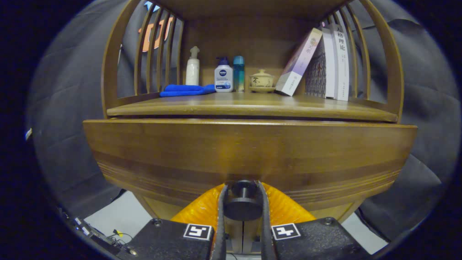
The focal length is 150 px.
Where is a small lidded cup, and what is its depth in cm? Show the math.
Position in the image: (262, 80)
Endpoints: (249, 81), (273, 81)
Size in pixels = 273 - 249 = 24 px
Real size ≈ 7.2 cm
Distance from the camera = focal length · real size / size in pixels = 150 · 7.2 / 24 = 45.0 cm
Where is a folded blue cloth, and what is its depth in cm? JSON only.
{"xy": [186, 90], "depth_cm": 36.6}
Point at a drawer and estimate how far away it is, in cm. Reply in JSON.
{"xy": [248, 155], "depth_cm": 15.0}
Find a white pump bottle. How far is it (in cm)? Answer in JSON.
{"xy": [223, 76], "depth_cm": 44.7}
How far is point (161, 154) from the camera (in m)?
0.157
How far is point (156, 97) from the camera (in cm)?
34.4
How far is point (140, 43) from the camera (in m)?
0.222
